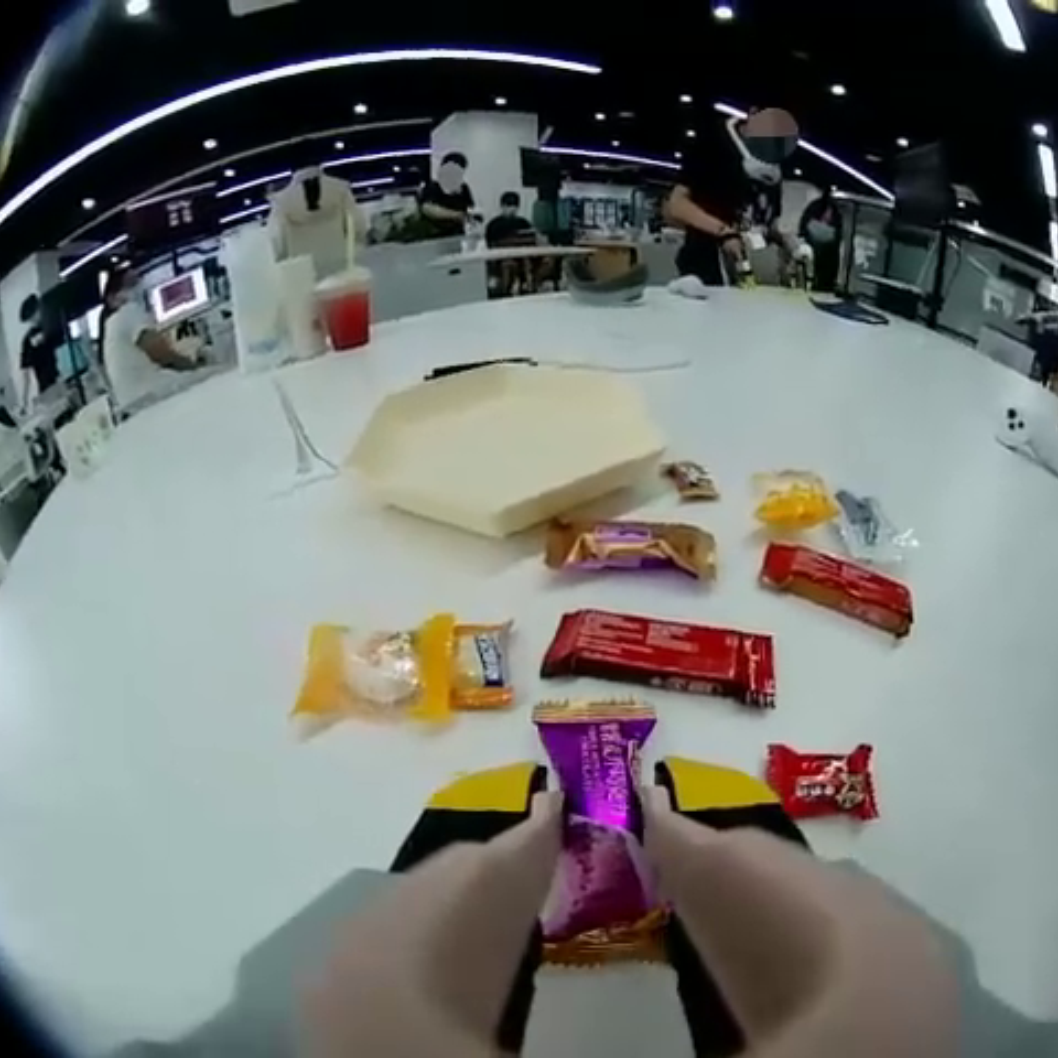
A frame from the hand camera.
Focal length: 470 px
Given the long red bar and the brown-and-purple packet at (631, 547), the farther one from the lens is the brown-and-purple packet.
The small yellow packet at (796, 501) appears at a camera distance of 245 mm.
Of the small red candy and the orange-yellow packet at (404, 666), the camera is closer to the small red candy.
A string stretched from the orange-yellow packet at (404, 666) to the long red bar at (657, 653) would measure 100 mm.
The picture puts the purple candy packet at (598, 849) at a depth of 98 mm.
